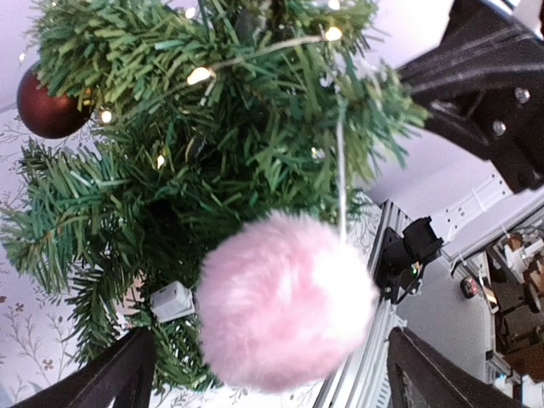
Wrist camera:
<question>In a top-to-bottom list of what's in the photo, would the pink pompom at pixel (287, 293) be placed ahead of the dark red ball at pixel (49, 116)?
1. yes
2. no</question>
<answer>2</answer>
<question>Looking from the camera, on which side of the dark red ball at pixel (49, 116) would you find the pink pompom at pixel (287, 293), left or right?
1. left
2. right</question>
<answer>2</answer>
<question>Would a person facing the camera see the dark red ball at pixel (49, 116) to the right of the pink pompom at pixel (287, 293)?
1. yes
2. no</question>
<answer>1</answer>
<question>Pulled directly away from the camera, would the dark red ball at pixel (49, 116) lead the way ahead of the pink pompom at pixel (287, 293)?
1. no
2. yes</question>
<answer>2</answer>
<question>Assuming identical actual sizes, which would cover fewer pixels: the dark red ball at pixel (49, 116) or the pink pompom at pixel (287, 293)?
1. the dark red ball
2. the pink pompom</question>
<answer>1</answer>
